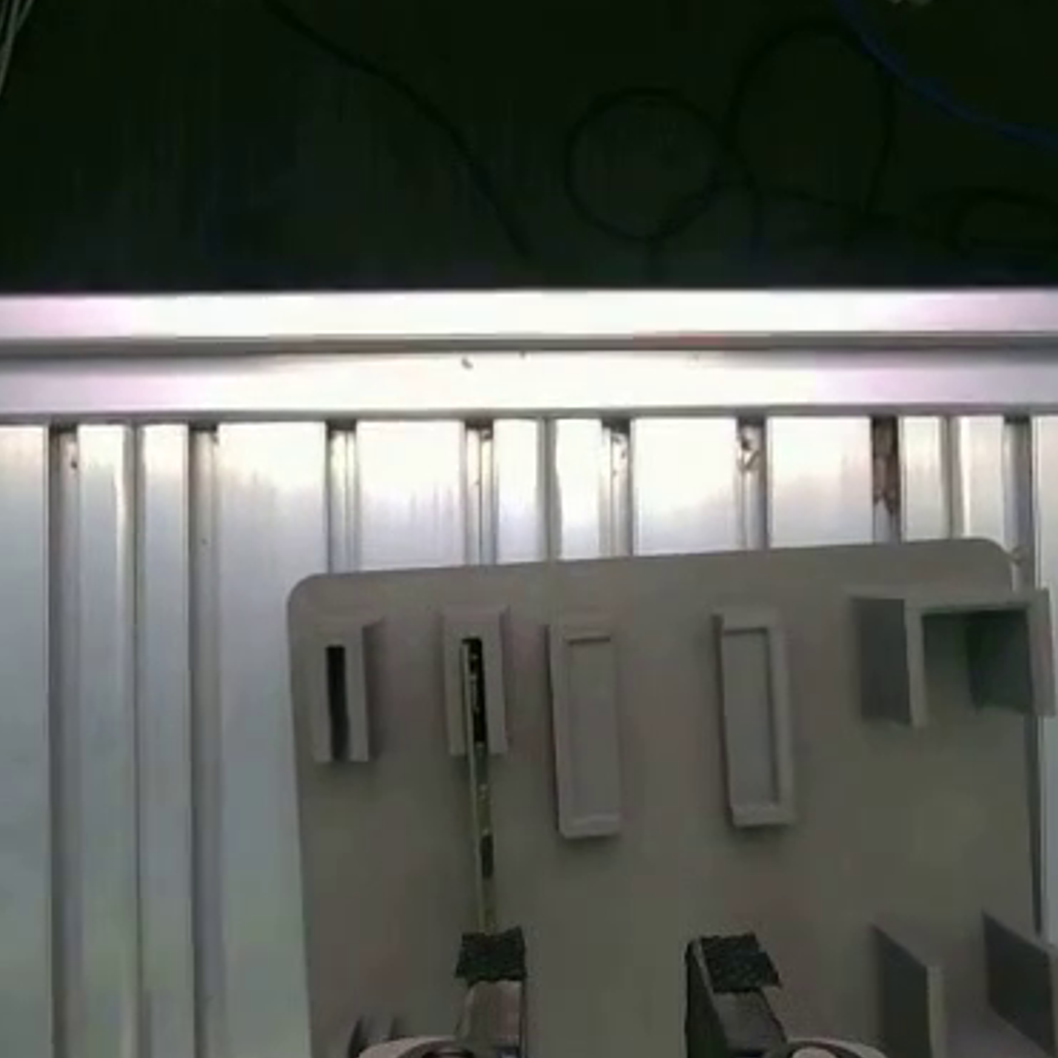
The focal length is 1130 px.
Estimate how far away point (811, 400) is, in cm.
33.1
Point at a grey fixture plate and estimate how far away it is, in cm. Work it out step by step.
Pixel: (848, 819)
Edges: (307, 906), (1030, 867)
Apparent span = √((1030 − 307)² + (906 − 867)²) = 724 px
Physical span ≈ 20.6 cm
Distance from the camera = focal length × physical span / apparent span = 1130 × 20.6 / 724 = 32.2 cm
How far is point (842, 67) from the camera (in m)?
1.18
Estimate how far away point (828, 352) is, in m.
0.33
